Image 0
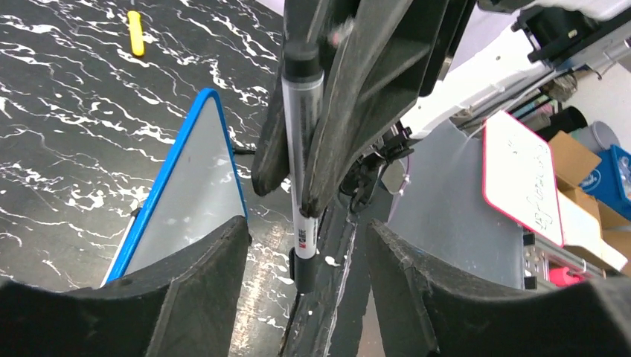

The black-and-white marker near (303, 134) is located 0.064 m from the end effector's fingertips.
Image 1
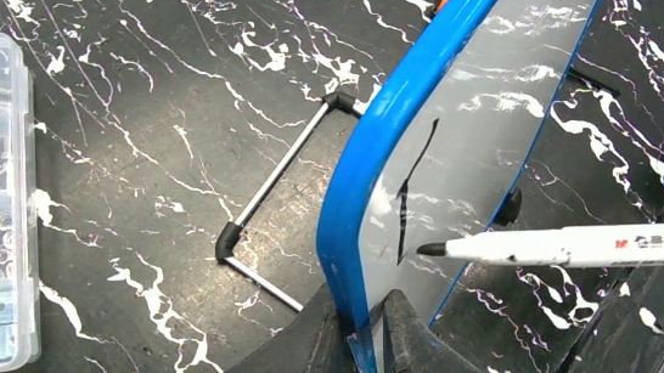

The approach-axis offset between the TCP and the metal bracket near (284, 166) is 0.199 m.
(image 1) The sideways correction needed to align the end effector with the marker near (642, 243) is 0.067 m to the right.
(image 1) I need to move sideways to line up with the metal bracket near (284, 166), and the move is 0.060 m to the left.
